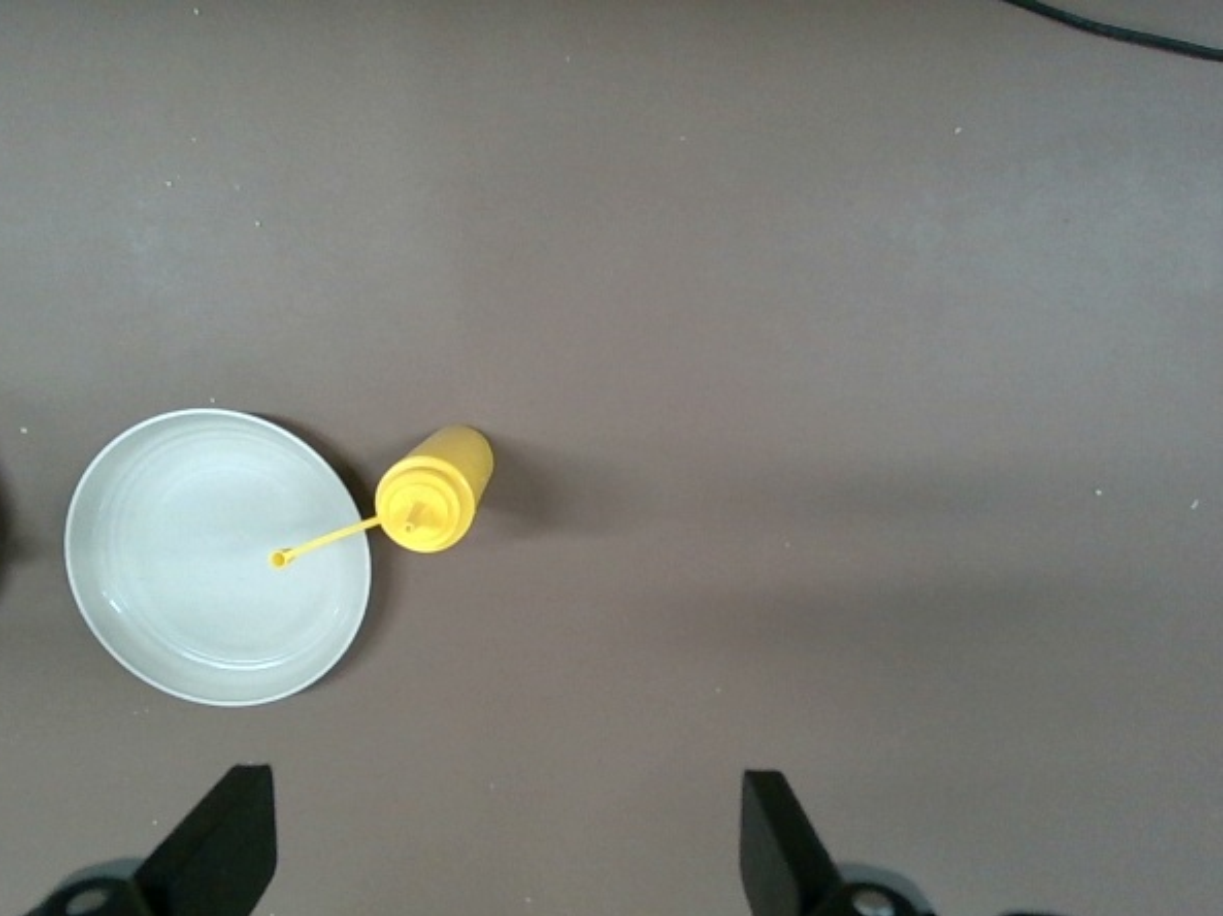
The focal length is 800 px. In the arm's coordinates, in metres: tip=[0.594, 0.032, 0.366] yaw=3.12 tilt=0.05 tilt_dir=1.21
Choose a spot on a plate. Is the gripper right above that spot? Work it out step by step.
Plate: pixel (180, 510)
Spot straight below the gripper: (556, 496)
Gap right in the image ≈ -0.247 m
Gap up in the image ≈ -0.007 m
Image right, in the arm's axes = (cos(yaw), sin(yaw)) = (cos(3.12), sin(3.12)) = (-1.000, 0.022)
Image up, in the arm's axes = (-sin(yaw), cos(yaw)) = (-0.022, -1.000)
Move = gap right · image right + gap up · image up = -0.247 · (-1.000, 0.022) + (-0.007) · (-0.022, -1.000) = (0.247, 0.002) m
Target = tip + move = (0.594, 0.032) + (0.247, 0.002) = (0.841, 0.034) m
Length of the move = √(0.247² + 0.002²) = 0.247 m
Lined up (within 0.02 m)? 0.247 ≥ 0.02, so no
